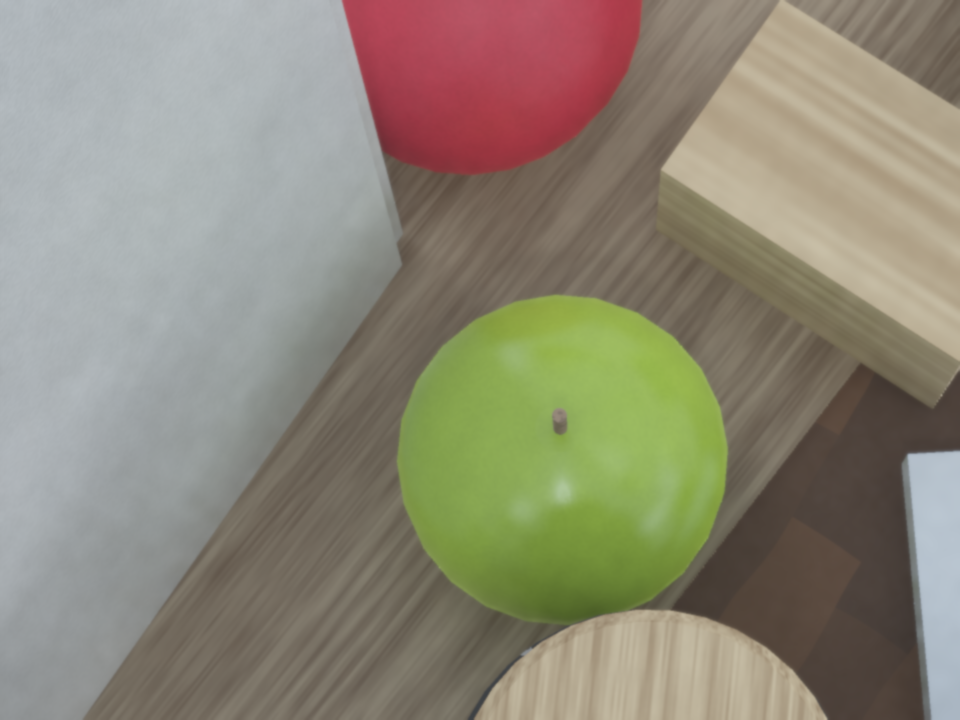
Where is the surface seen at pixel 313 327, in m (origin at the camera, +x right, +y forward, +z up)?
(-0.031, 0.458, 0.006)

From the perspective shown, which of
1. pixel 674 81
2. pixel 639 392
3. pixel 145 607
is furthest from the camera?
pixel 674 81

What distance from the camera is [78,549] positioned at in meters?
0.405

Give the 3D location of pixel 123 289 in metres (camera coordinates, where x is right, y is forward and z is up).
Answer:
(-0.050, 0.349, 0.010)

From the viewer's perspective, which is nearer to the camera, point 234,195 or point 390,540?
point 234,195

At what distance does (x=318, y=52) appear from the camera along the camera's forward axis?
1.201ft

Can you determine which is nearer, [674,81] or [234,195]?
[234,195]

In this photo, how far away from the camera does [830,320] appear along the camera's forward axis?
472mm

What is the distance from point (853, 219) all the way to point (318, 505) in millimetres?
117

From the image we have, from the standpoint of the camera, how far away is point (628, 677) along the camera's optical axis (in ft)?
1.174

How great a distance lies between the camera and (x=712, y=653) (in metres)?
0.358

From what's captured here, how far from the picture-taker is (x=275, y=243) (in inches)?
15.91

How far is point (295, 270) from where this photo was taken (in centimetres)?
42.4

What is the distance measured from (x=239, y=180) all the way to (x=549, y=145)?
0.352ft

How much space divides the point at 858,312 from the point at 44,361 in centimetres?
17.5

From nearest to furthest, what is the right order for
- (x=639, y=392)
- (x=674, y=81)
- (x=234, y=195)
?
(x=234, y=195) → (x=639, y=392) → (x=674, y=81)

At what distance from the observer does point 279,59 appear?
35.2 centimetres

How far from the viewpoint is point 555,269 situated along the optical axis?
491mm

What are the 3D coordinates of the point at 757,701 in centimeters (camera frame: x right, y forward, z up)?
(4.0, 35.6, -4.9)

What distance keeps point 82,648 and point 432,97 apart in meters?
0.117

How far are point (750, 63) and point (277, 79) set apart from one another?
0.130 metres

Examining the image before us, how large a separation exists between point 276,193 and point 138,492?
0.062 m
